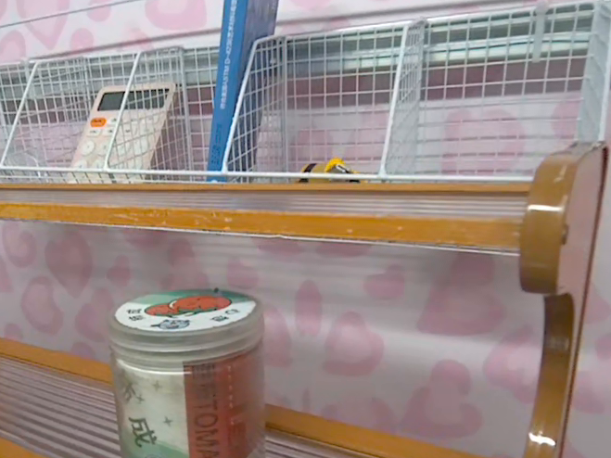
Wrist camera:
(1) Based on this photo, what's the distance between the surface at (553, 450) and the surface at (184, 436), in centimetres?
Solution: 16.5 cm
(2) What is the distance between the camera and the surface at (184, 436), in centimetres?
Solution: 29.9 cm
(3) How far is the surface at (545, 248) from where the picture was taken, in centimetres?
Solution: 21.9 cm
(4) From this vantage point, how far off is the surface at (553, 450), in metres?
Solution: 0.290 m
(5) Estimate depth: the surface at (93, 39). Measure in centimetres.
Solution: 67.9 cm
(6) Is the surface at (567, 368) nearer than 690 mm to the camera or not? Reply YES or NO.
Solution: YES
